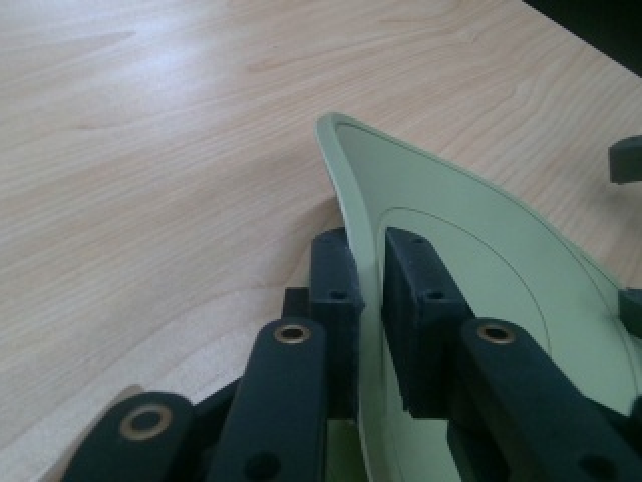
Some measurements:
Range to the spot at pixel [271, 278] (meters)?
0.17 m
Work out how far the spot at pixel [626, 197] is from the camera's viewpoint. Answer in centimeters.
25 cm
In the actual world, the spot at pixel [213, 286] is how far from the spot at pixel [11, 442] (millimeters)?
72 mm
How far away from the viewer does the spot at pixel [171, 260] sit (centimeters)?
16 cm
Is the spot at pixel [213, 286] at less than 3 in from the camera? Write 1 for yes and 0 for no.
0
